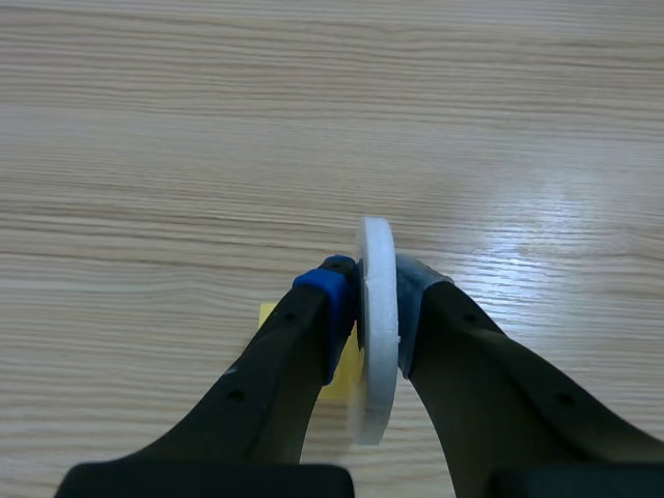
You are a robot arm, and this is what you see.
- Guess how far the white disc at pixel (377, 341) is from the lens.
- 9.4 cm
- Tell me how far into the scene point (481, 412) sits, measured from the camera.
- 7.9 cm
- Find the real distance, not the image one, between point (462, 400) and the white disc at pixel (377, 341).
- 2.2 cm
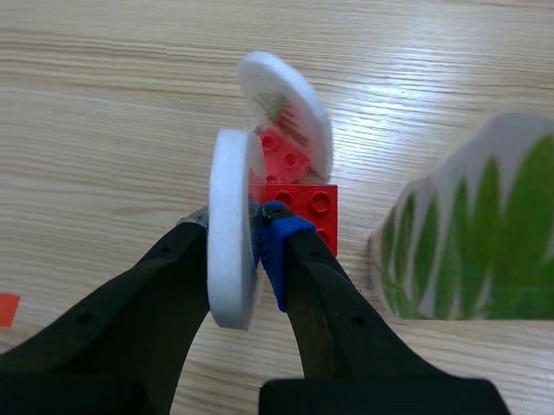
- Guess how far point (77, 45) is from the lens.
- 24.7 cm
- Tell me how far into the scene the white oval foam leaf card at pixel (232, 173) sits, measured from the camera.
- 9.1 cm
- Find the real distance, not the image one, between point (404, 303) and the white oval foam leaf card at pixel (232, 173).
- 14.6 cm
